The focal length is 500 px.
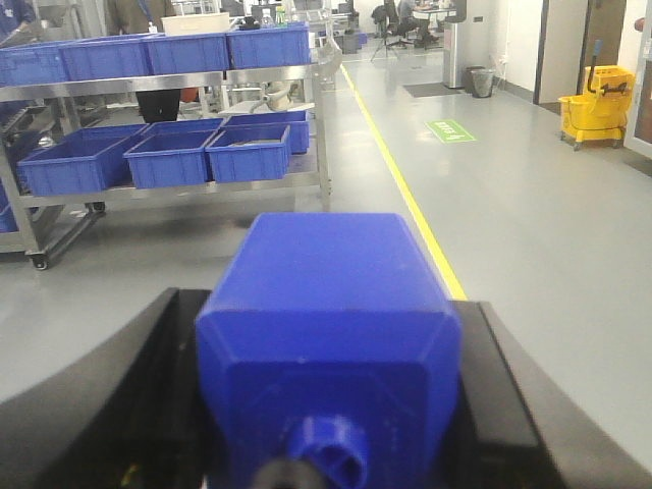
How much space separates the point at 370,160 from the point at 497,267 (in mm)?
1522

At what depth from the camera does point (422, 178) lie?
9.980ft

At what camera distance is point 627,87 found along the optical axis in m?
3.170

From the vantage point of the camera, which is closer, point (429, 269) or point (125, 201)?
point (429, 269)

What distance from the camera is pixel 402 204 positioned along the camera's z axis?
2.707 m

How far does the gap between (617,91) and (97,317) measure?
10.583 ft

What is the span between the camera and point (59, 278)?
2243mm

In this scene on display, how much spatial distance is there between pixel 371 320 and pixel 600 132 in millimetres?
3799

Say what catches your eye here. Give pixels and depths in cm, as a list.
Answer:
- blue block (331,290): 8.3 cm

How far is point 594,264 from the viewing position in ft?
6.709

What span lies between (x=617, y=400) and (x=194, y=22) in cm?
200.6

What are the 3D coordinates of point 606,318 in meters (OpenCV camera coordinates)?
(0.992, 0.328, 1.733)

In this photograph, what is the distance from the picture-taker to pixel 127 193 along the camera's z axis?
7.084 feet

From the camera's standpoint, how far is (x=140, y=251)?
7.945 feet

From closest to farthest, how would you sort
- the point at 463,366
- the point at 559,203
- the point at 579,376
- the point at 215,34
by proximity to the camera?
the point at 463,366 < the point at 579,376 < the point at 215,34 < the point at 559,203

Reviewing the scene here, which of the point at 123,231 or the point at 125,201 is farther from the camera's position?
the point at 125,201

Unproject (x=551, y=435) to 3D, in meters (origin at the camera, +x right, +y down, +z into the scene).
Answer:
(0.031, 0.028, 0.068)

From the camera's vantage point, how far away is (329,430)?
72mm
